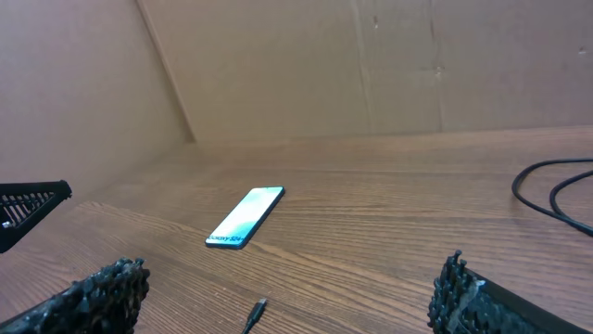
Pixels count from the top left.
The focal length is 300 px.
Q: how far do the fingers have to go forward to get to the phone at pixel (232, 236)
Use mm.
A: 302
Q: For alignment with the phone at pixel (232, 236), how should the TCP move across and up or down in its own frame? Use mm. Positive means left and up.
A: (97, -218)
